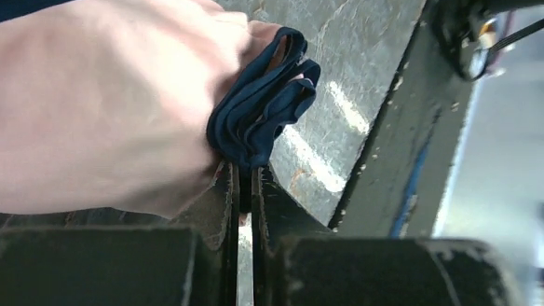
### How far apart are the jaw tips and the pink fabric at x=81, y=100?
2.7 inches

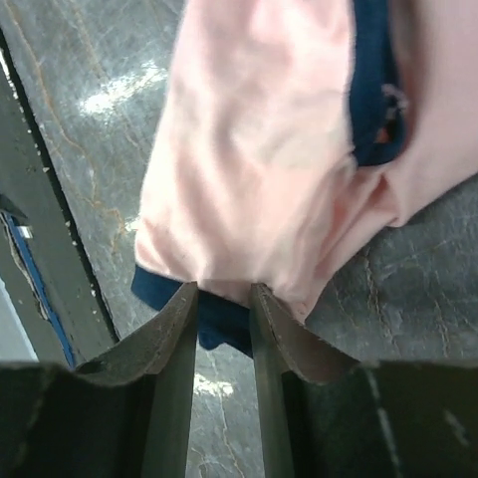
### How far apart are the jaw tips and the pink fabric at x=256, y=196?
1.7 inches

